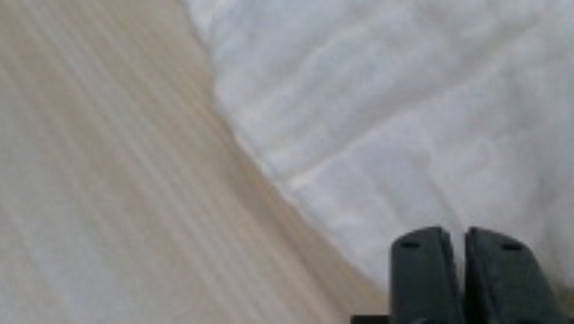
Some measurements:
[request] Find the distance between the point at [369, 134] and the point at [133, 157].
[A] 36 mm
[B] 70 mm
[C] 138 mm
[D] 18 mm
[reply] B
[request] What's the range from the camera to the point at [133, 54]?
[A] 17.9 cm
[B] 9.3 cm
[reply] A
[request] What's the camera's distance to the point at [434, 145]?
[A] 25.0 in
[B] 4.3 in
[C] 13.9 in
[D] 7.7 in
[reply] B
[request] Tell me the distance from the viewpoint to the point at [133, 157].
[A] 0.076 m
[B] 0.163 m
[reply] B
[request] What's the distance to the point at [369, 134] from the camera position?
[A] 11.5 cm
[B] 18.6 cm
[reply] A
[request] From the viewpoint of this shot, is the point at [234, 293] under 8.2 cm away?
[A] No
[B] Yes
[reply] A
